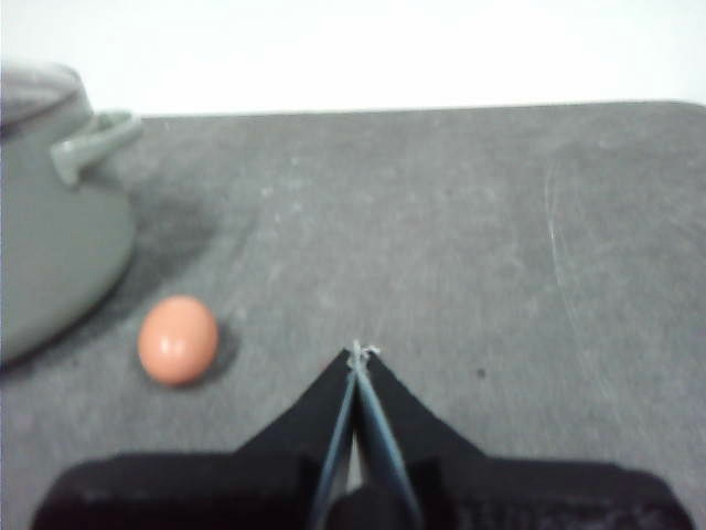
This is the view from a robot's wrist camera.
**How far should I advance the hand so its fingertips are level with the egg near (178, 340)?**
4.9 in ahead.

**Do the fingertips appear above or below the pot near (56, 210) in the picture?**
In the picture, the fingertips are below the pot near (56, 210).

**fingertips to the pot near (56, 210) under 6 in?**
no

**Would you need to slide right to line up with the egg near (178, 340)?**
no

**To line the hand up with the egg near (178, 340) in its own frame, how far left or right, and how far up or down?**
Shift 4.0 in left and 2.6 in down.

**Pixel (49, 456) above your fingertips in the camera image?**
No.

